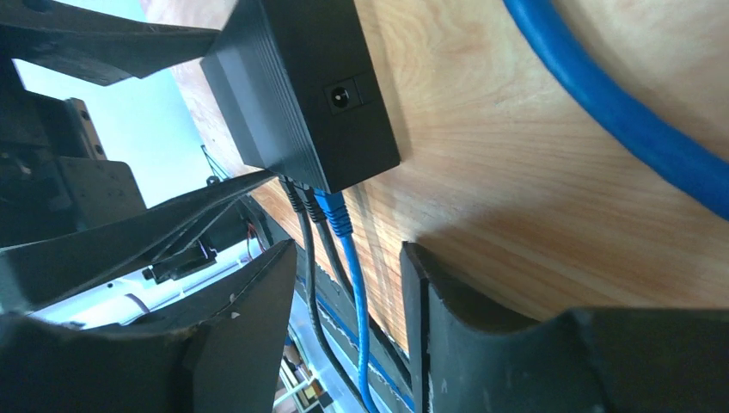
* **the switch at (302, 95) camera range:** 10.8cm
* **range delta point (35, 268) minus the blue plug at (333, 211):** -4.4cm
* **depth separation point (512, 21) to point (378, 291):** 14.0cm
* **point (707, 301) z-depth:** 6.3cm
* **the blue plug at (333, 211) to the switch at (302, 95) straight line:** 6.8cm
